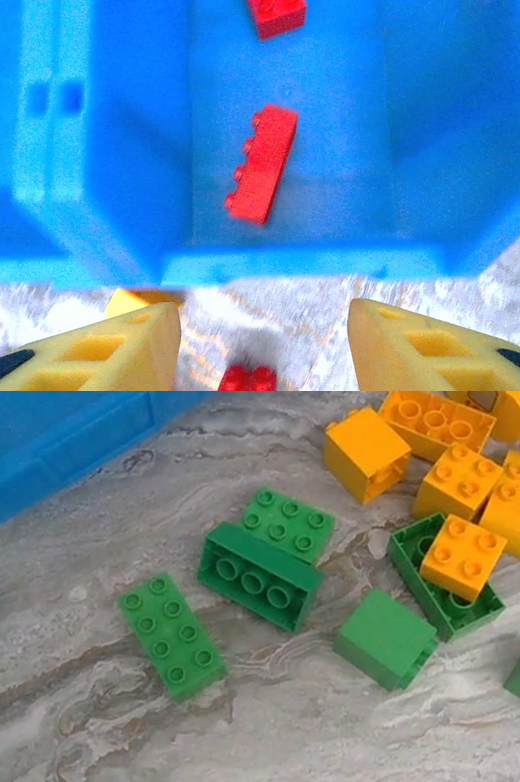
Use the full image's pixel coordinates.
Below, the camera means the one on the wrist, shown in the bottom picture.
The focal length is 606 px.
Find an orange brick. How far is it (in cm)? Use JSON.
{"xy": [462, 554], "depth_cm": 30.0}
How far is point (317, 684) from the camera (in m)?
0.322
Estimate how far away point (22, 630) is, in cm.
34.4
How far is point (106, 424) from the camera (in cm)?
33.6
